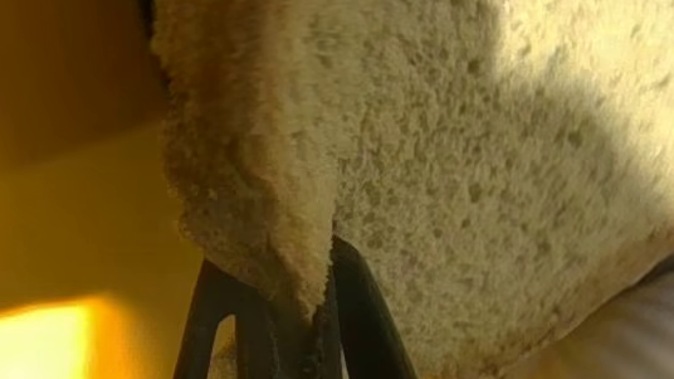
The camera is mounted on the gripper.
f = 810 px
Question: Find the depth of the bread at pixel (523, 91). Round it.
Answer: 15 centimeters

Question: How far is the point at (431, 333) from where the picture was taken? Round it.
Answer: 16 centimeters

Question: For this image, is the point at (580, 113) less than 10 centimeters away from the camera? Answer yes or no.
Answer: no

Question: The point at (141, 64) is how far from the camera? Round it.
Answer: 13 centimeters

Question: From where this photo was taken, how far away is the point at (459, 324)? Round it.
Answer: 17 centimeters

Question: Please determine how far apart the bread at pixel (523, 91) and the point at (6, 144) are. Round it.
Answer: 9 centimeters

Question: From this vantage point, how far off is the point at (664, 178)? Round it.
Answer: 18 centimeters

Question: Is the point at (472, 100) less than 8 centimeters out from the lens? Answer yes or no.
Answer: no

